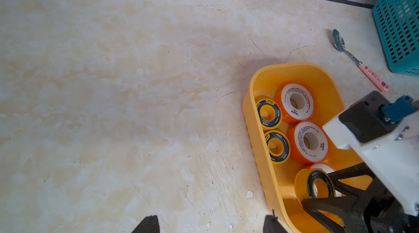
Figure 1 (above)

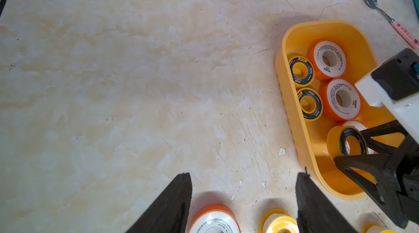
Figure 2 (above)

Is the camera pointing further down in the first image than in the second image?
no

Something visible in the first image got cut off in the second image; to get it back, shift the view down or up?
up

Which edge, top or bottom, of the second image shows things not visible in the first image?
bottom

